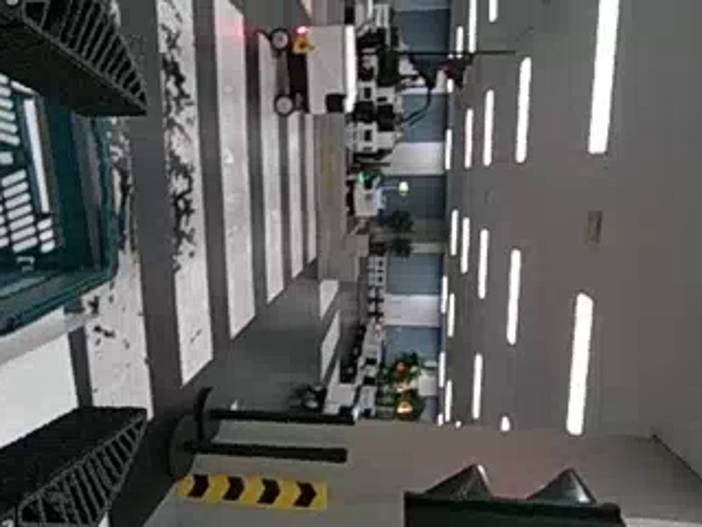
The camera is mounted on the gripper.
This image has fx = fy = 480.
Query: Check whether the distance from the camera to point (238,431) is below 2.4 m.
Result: no
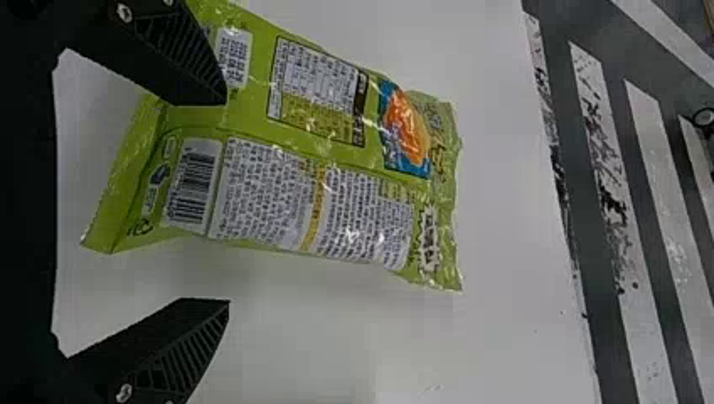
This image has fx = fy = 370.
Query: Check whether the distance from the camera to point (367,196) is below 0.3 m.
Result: yes
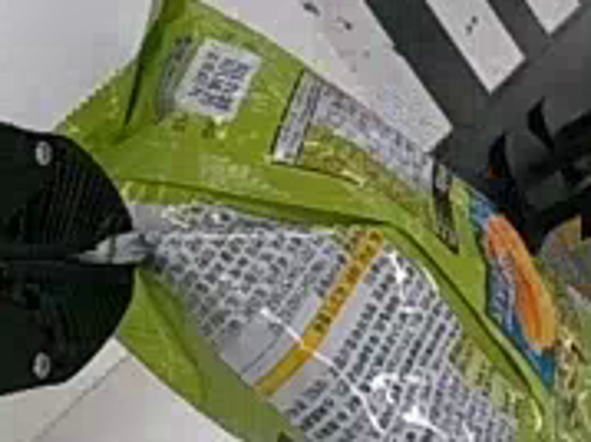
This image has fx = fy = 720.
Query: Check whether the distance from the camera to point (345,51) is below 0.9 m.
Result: no
